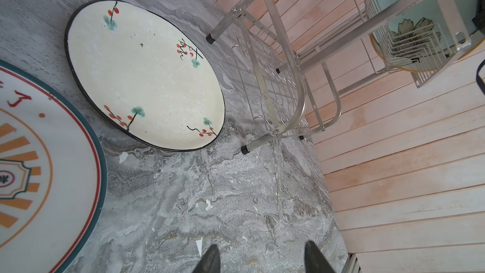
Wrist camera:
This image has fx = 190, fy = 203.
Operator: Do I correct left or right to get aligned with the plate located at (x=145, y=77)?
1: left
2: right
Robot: 1
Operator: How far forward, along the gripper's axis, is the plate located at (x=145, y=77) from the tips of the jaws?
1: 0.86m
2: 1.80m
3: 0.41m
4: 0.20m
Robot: 4
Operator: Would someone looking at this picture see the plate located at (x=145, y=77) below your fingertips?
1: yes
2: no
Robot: 2
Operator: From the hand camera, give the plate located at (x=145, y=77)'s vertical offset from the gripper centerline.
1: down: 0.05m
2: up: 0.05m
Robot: 2
